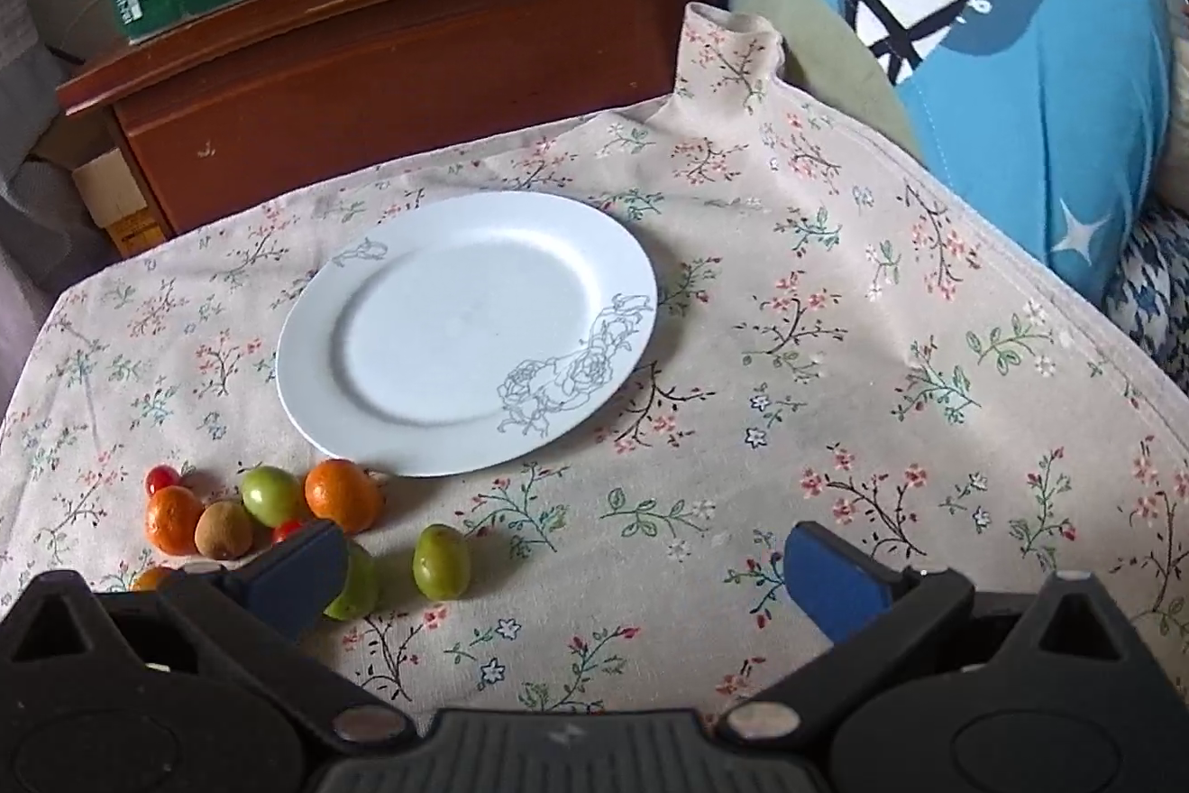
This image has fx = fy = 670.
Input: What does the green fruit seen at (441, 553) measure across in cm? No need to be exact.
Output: about 2cm
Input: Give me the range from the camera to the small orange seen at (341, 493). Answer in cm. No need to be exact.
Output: about 26cm
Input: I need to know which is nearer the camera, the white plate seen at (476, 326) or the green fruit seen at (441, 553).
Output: the green fruit
